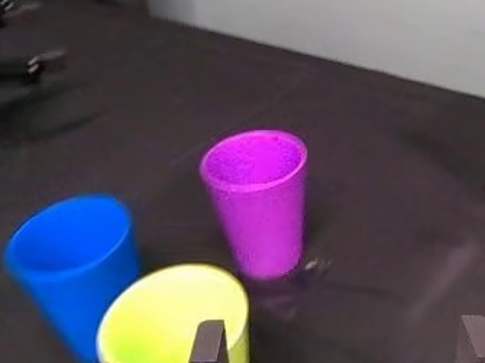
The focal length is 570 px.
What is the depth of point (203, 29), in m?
0.778
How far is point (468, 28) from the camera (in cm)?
82.4
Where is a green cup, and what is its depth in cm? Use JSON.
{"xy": [148, 327], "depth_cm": 27.2}
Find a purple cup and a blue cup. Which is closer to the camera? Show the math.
Purple cup: at (254, 171), depth ≈ 39.1 cm
Blue cup: at (71, 255), depth ≈ 34.0 cm
Depths: 34.0 < 39.1
Answer: blue cup
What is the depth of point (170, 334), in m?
0.282
